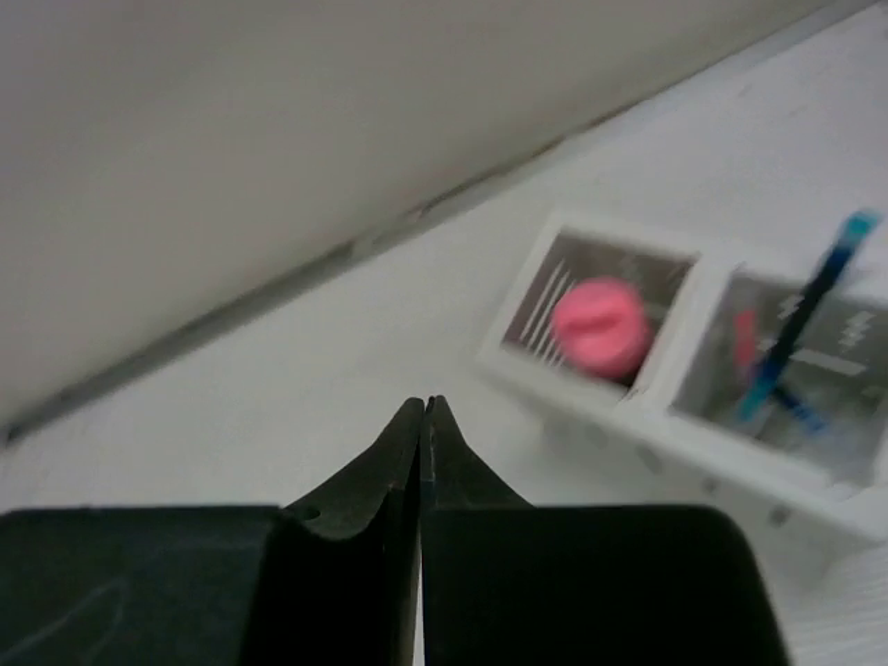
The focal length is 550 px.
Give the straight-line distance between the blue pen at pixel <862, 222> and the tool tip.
7.1 inches
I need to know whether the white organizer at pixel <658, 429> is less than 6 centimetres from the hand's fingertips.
No
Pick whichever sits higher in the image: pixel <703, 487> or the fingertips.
The fingertips
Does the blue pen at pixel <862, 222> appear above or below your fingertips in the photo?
Above
